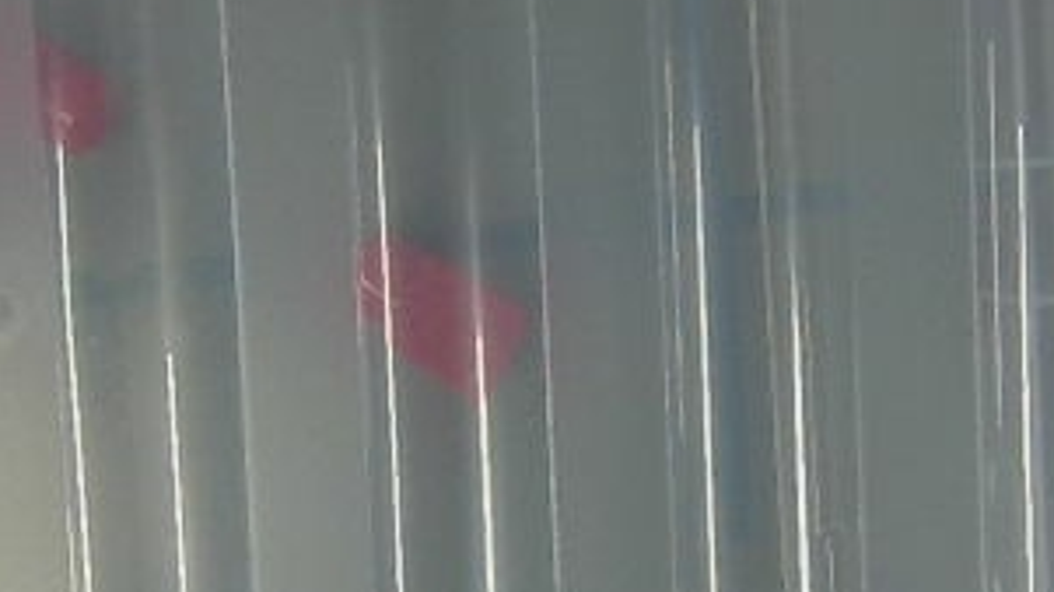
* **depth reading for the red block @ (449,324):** 32 cm
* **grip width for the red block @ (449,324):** 2 cm
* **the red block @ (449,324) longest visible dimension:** 3 cm
